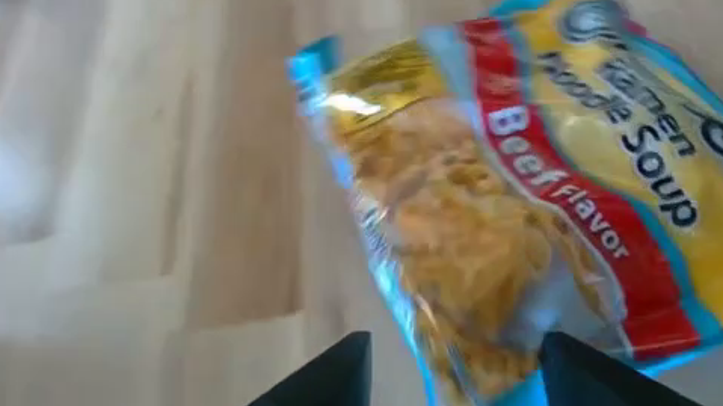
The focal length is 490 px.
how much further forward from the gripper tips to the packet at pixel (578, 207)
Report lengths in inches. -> 0.6
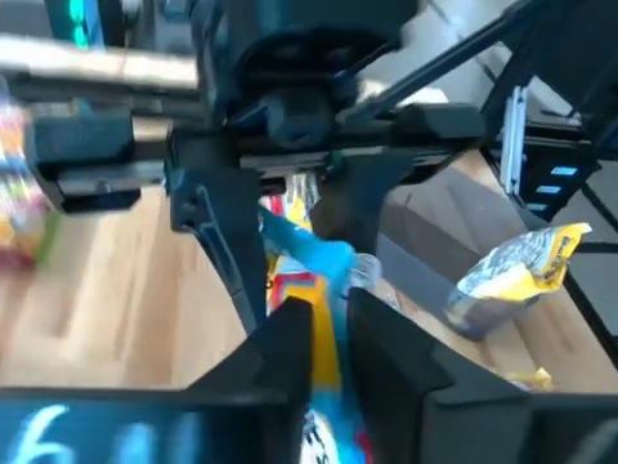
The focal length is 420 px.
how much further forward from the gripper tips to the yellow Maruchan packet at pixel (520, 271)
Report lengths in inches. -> 8.9
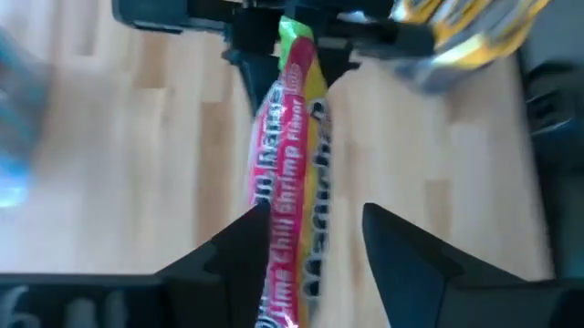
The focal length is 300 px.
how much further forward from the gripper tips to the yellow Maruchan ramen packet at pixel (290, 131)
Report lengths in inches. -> 0.8
